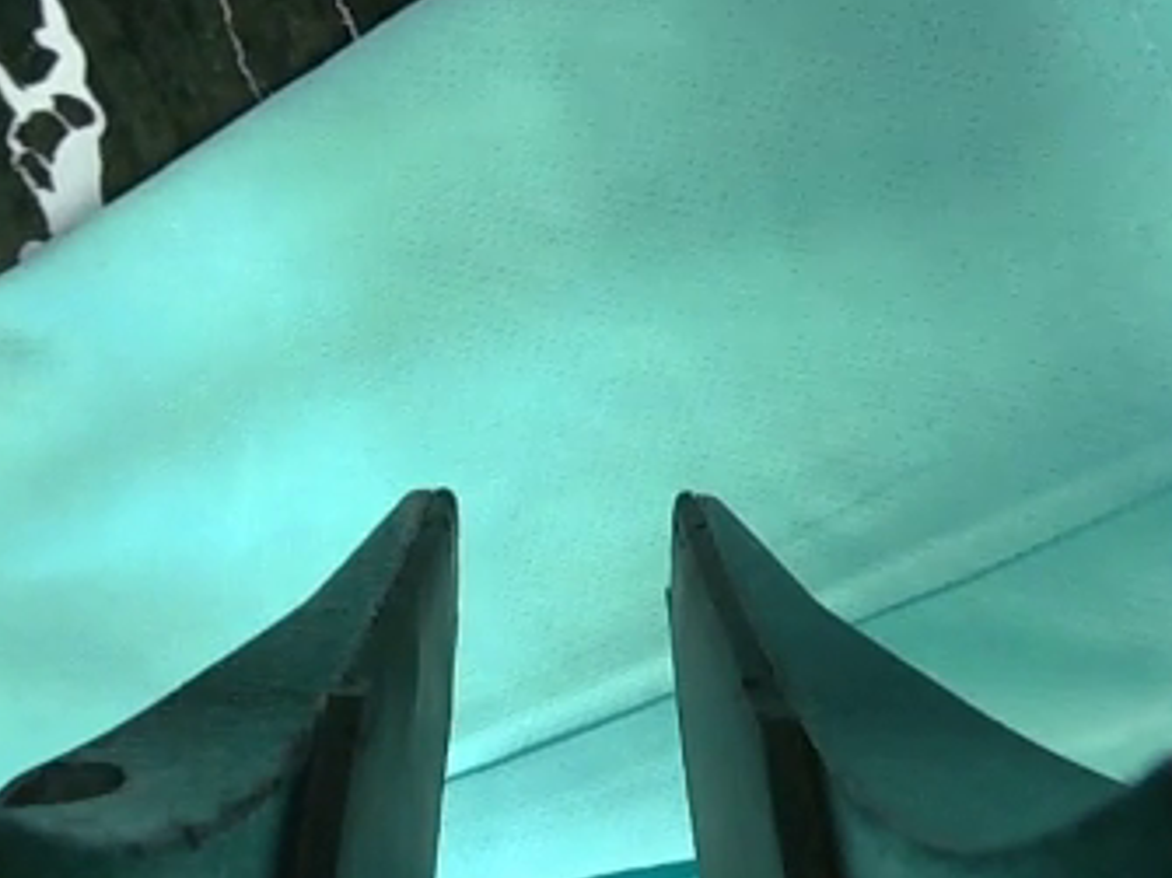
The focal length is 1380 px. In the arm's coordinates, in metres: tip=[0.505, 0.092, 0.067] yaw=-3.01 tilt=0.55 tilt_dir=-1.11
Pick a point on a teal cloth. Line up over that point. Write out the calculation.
Teal cloth: pixel (851, 180)
Where the gripper would land: (634, 348)
Offset right in the image ~ 0.030 m
Offset up in the image ~ 0.026 m
Image right, in the arm's axes = (cos(yaw), sin(yaw)) = (cos(-3.01), sin(-3.01)) = (-0.991, -0.131)
Image up, in the arm's axes = (-sin(yaw), cos(yaw)) = (0.131, -0.991)
Move = offset right * image right + offset up * image up = 0.030 * (-0.991, -0.131) + 0.026 * (0.131, -0.991) = (-0.026, -0.030) m
Goal = tip + move = (0.505, 0.092) + (-0.026, -0.030) = (0.479, 0.062) m
Distance to move = sqrt((-0.026)**2 + (-0.030)**2) = 0.040 m
Lined up before the move (within 0.02 m)? 0.040 >= 0.02, so no
